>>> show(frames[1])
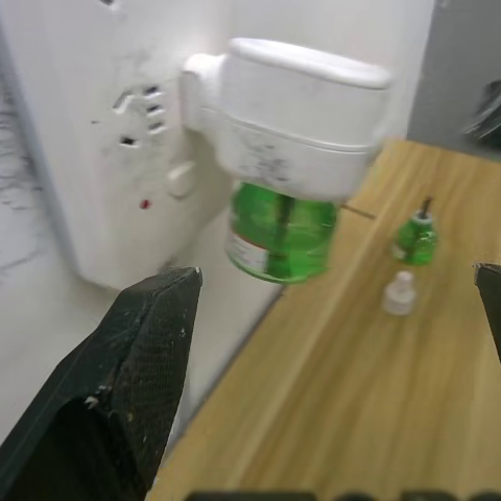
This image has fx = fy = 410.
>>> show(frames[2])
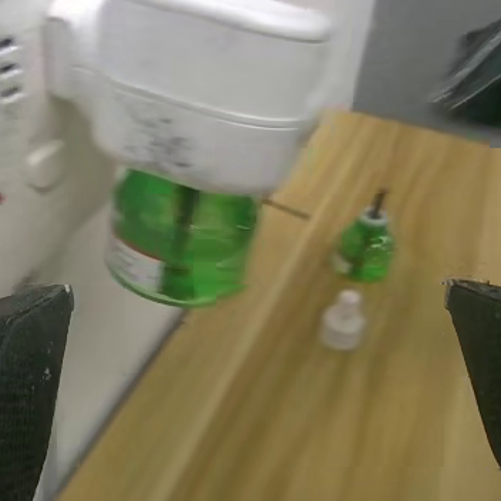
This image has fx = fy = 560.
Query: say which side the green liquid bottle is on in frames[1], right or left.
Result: right
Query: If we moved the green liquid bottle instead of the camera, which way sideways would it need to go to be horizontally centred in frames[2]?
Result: left
